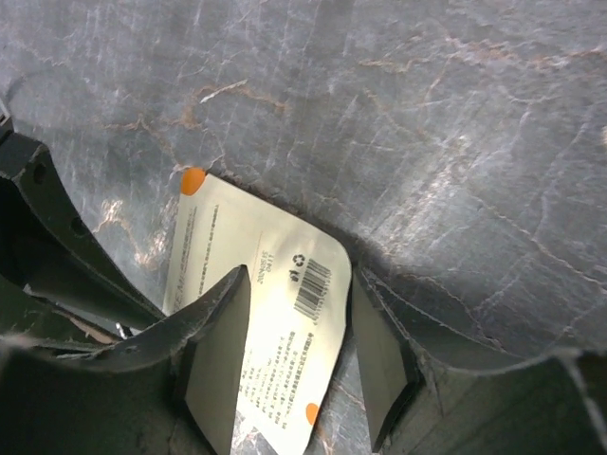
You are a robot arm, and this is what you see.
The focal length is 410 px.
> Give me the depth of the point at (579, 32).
Roughly 10.9 cm.
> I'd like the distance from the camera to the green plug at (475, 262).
I can't answer that: there isn't a green plug in the photo.
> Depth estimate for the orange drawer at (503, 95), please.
I can't find the orange drawer in this picture.
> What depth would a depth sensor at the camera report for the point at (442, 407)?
About 5.3 cm from the camera.
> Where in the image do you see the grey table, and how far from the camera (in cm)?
(521, 142), 11.9 cm
